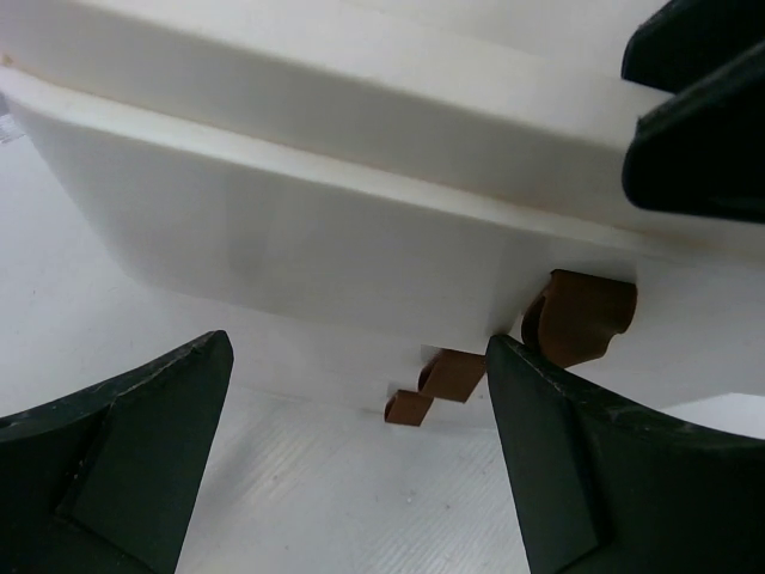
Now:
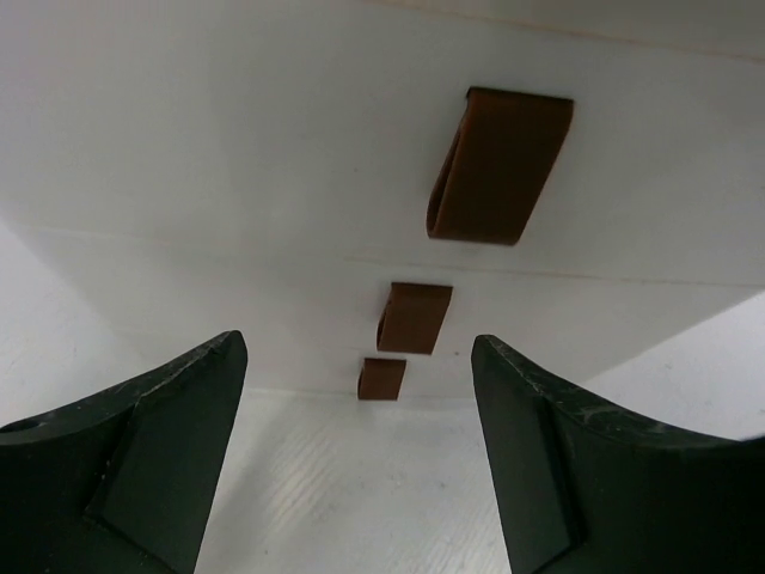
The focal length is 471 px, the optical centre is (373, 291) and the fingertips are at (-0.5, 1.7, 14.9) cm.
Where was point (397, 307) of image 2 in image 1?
[443, 365]
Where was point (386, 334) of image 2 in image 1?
[429, 383]
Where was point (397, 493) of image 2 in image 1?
[406, 507]
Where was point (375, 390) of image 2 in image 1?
[403, 416]
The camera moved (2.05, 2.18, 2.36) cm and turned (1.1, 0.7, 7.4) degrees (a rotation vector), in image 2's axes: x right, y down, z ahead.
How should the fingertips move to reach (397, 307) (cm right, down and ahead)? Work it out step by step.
In image 1: (443, 365)
Lens distortion: small
Without the rotation = (443, 365) rotated by (-1.1, -0.7, -7.4) degrees = (447, 365)
Disparity in y = 365 - 307 = 58 px
Pixels from centre = 365 - 291 = 74 px
Depth = (focal length × move down - pixels from centre × move ahead) / disparity = (471 × 2.18 - 74 × 2.36) / 58 = (1026.78 - 174.64) / 58 = 852.14 / 58 = 14.7 cm
Right of the camera = (x - centre x) × depth / focal length = (397 - 373) × 14.7 / 471 = 0.7 cm
Down from the camera = (y - centre y) × depth / focal length = (307 - 291) × 14.7 / 471 = 0.5 cm
Offset = (right, down, depth) - fingertips = (0.7, 0.5, 14.7) - (-0.5, 1.7, 14.9) = (1.2, -1.2, -0.2) cm
If I closed now, would that point be between the fingertips? maybe
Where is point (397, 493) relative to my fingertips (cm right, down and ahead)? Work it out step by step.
In image 1: (406, 507)
Lens distortion: small
Without the rotation = (406, 507) rotated by (-1.1, -0.7, -7.4) degrees = (429, 512)
Disparity in x = 429 - 397 = 32 px
Pixels from centre = 429 - 373 = 56 px
Depth = (focal length × move right - pixels from centre × move ahead) / disparity = (471 × 2.05 - 56 × 2.36) / 32 = (965.55 - 132.16) / 32 = 833.39 / 32 = 26.0 cm
Right of the camera = (x - centre x) × depth / focal length = (397 - 373) × 26.0 / 471 = 1.3 cm
Down from the camera = (y - centre y) × depth / focal length = (493 - 291) × 26.0 / 471 = 11.2 cm
Offset = (right, down, depth) - fingertips = (1.3, 11.2, 26.0) - (-0.5, 1.7, 14.9) = (1.8, 9.5, 11.1) cm
If I closed now, would that point be between the fingertips? no
